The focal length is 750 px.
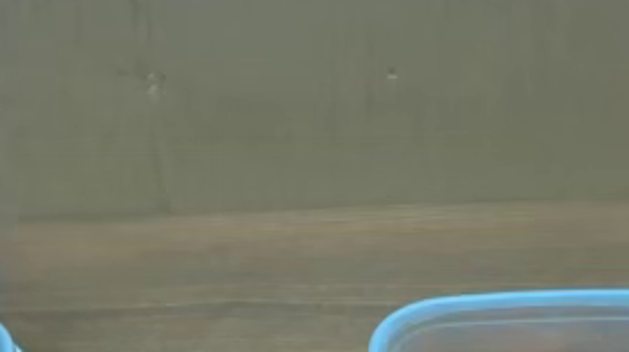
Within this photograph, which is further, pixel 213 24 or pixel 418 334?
pixel 213 24

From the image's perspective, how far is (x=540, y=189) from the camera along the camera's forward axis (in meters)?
0.614

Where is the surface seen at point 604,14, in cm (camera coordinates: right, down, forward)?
(21.3, -11.8, 55.9)

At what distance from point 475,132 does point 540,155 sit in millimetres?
56

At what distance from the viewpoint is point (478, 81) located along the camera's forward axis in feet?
1.918

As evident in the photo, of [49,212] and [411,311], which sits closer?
[411,311]

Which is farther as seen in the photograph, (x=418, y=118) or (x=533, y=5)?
(x=418, y=118)

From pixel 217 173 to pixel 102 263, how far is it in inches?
4.85

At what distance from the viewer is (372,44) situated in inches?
22.87

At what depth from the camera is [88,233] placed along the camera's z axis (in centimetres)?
62.3

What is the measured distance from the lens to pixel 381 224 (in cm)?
59.7

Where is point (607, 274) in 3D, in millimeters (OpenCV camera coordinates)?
(196, 67, 499)

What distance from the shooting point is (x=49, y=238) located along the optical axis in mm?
619

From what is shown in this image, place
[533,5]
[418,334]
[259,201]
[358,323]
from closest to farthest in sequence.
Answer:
[418,334]
[358,323]
[533,5]
[259,201]

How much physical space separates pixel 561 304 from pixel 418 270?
7.48 inches

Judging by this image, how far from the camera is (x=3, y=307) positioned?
516 millimetres

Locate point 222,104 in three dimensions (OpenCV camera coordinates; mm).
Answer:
(-74, -57, 608)

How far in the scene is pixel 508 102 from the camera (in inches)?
23.19

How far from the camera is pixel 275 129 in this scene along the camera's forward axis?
2.012 feet

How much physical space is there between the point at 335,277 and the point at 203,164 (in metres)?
0.170

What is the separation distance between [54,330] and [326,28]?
0.295 metres

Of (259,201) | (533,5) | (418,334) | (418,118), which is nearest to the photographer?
(418,334)

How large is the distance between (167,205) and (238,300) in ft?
0.568
